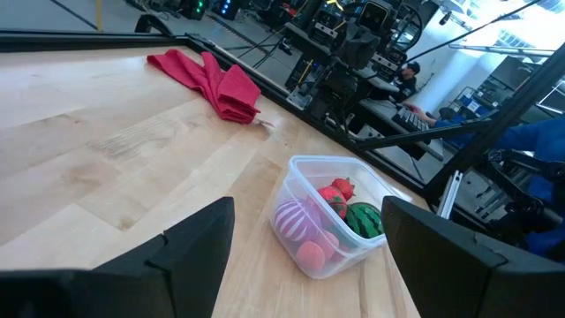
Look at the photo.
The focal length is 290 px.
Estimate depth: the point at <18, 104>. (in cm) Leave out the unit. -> 27.9
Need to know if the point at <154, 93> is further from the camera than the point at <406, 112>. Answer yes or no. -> No.
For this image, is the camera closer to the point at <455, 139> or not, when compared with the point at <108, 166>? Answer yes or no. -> No.
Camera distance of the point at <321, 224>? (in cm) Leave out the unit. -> 27.5
